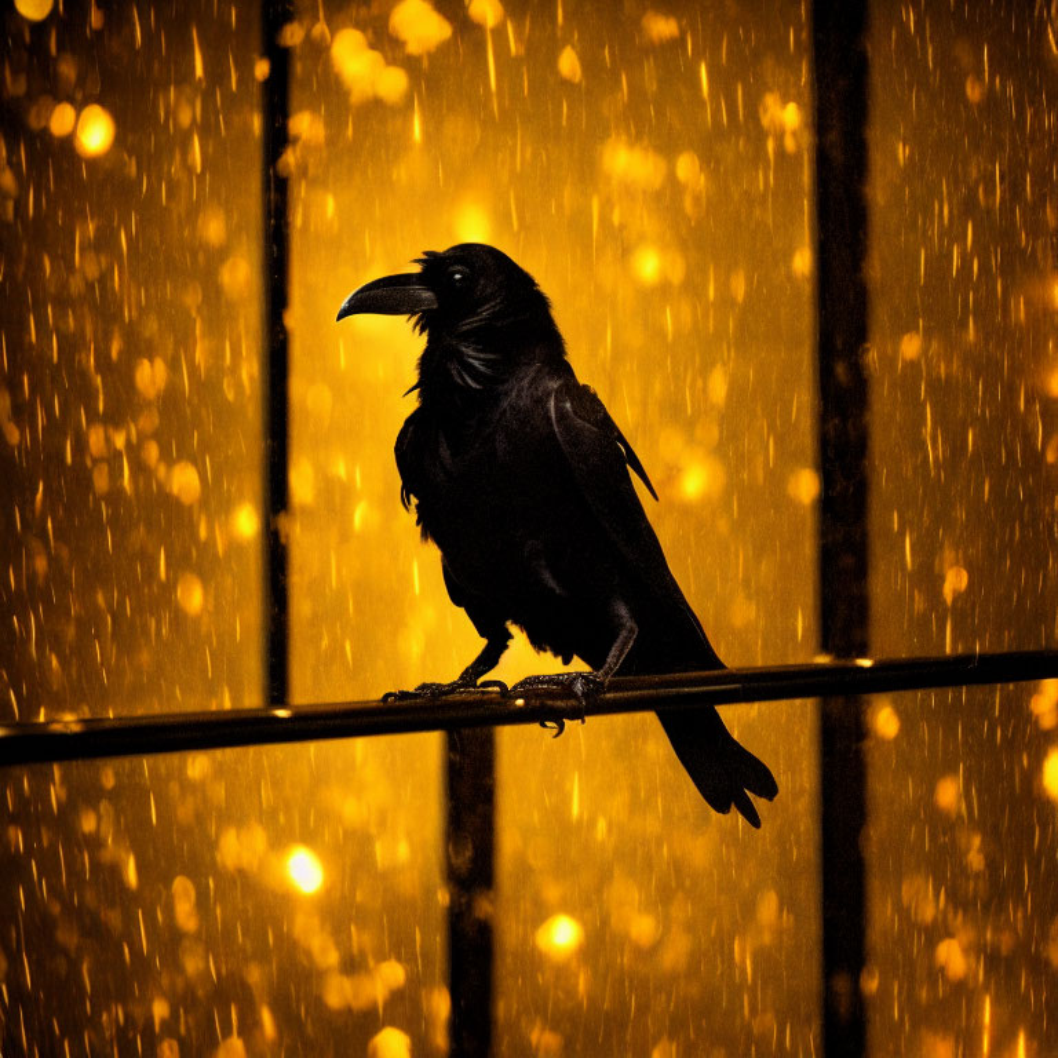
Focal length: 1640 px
Query: Planning a pinch grasp on the raven at (540, 503): how wide is it? Report lengths in millimetres.
Result: 143 mm
Query: At what distance from the camera does the raven at (540, 503) appear? Report lengths in millimetres.
Result: 1068 mm
